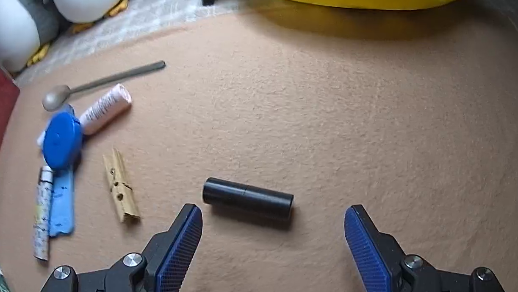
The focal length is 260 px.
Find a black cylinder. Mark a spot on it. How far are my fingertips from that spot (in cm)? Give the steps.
Where the fingertips would meet: pixel (274, 213), depth ≈ 12.9 cm
Black cylinder: pixel (248, 197), depth ≈ 14.3 cm
Ahead = object depth − fingertip depth = 14.3 − 12.9 = 1.4 cm
Right of the fingertips ≈ -1.4 cm
Down from the fingertips ≈ -0.5 cm
Total distance = √(ahead² + right² + down²) = √(1.4² + (-1.4)² + (-0.5)²) = 2.0 cm
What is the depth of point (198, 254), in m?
0.145
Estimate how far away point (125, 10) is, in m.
0.296
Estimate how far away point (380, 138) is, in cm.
16.7
